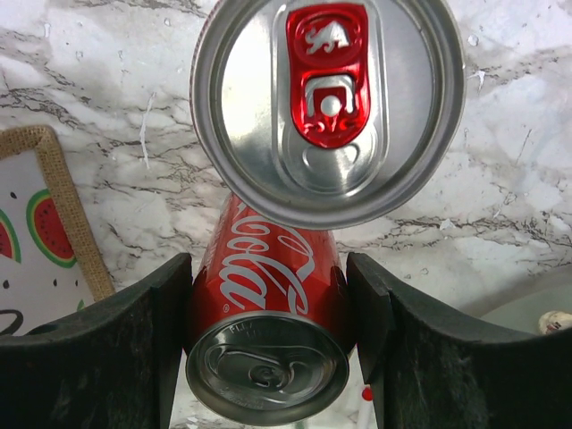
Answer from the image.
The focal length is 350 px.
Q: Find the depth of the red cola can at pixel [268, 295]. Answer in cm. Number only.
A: 10.7
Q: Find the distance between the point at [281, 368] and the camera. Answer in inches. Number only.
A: 4.3
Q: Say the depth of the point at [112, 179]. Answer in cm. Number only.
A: 20.4
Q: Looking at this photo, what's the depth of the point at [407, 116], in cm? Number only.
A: 6.8
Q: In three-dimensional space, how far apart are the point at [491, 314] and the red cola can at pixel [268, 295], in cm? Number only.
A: 20.0
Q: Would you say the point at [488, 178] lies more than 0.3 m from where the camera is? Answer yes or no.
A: No.
